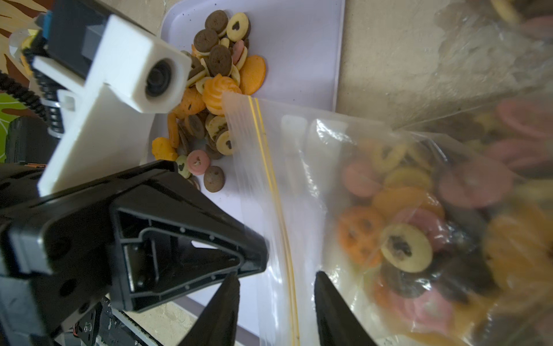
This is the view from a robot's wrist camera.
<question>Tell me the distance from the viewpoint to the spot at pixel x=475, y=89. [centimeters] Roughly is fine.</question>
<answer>Depth: 14 centimeters.</answer>
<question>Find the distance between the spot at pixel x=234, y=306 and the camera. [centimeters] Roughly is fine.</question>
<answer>9 centimeters or so.</answer>
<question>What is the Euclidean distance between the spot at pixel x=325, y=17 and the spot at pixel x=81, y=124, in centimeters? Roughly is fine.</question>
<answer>Somewhere around 21 centimeters.</answer>
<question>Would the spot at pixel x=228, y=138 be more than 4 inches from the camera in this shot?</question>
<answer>yes</answer>
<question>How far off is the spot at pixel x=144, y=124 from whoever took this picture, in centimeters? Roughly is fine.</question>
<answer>12 centimeters from the camera.</answer>
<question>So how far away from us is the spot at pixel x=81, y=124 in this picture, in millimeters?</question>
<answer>Roughly 86 millimeters from the viewpoint.</answer>
